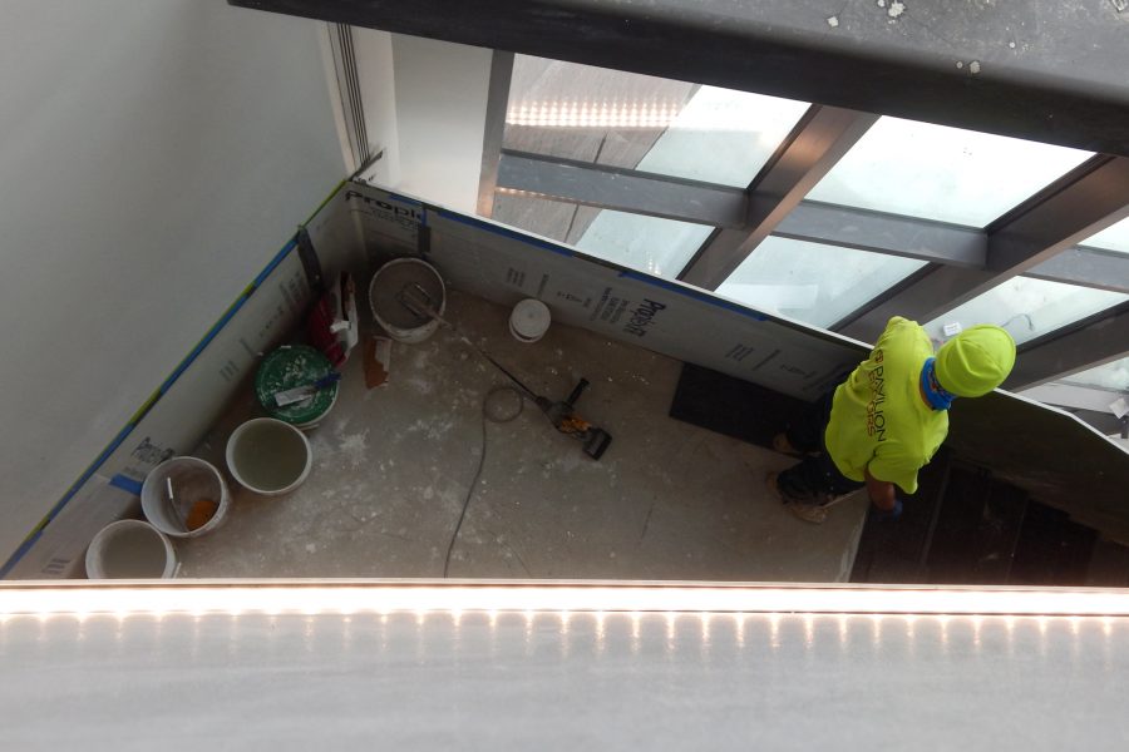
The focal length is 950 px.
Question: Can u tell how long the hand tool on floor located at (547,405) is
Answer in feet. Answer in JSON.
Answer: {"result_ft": 3.0}

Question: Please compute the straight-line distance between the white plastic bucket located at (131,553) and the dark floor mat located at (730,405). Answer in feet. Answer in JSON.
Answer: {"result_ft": 7.0}

